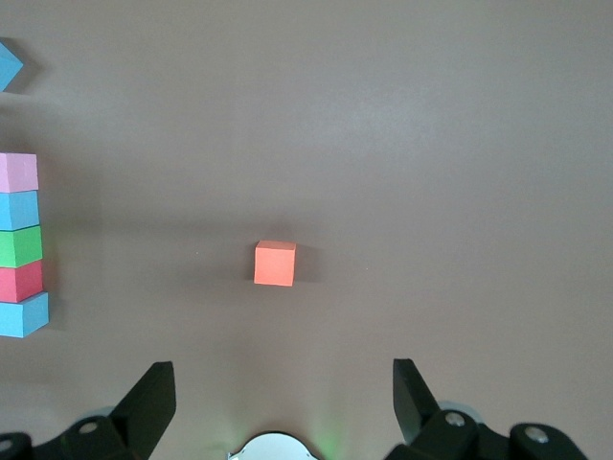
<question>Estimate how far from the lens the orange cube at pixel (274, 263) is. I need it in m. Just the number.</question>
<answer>0.591</answer>
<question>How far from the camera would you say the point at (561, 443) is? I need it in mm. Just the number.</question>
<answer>92</answer>
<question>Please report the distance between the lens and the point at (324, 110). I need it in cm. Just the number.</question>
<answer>60.3</answer>
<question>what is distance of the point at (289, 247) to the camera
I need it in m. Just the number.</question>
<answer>0.609</answer>
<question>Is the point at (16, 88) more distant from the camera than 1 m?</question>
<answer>no</answer>
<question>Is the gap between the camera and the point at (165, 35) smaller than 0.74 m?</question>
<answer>yes</answer>
